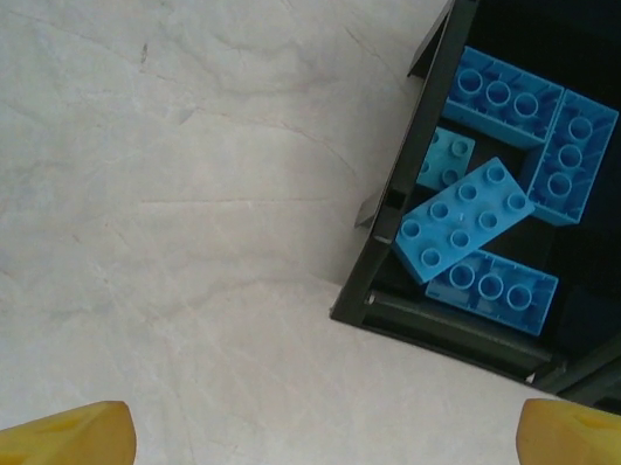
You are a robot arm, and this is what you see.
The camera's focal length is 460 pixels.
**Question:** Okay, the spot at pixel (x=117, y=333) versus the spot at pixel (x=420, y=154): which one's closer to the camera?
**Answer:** spot at pixel (x=420, y=154)

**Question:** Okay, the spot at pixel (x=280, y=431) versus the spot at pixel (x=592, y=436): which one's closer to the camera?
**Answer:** spot at pixel (x=592, y=436)

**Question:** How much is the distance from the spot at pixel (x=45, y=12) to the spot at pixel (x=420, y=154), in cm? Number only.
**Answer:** 22.2

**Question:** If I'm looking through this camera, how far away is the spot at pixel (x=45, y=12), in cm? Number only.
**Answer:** 25.7

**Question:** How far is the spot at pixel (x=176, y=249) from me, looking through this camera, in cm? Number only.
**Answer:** 25.1

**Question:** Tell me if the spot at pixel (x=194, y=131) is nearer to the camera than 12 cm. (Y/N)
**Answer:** N

